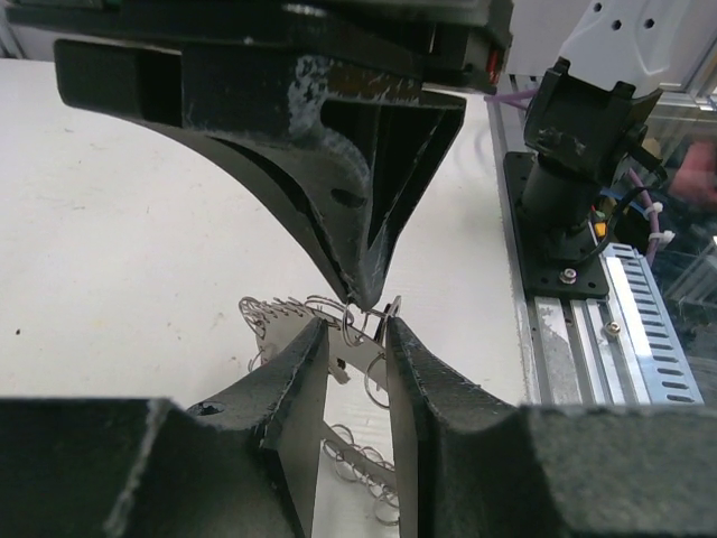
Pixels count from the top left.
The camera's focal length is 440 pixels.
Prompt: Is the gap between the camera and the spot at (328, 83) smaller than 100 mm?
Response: Yes.

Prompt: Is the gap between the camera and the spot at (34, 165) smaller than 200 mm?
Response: No.

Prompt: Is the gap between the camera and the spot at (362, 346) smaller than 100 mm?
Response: No.

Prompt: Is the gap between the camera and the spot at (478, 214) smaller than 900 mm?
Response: Yes.

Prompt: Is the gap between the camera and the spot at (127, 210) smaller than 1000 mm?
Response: Yes.

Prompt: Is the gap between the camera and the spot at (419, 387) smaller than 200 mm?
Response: Yes.

